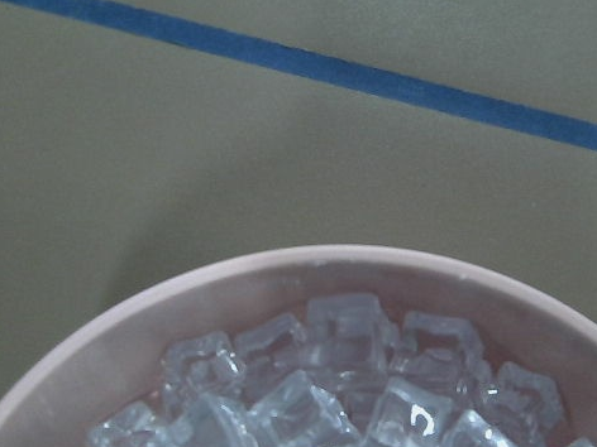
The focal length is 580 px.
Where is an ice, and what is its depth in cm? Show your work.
Position in the image: (201, 365)
Opposite edges: (165, 382), (238, 359)
Span in pixels = √((238 − 165)² + (382 − 359)²) = 77 px
Actual span ≈ 2.3 cm
Distance from the camera = focal length × actual span / span in pixels = 580 × 2.3 / 77 = 17.3 cm
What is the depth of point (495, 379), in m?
0.184
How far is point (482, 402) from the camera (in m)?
0.182
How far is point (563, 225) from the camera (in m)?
0.229
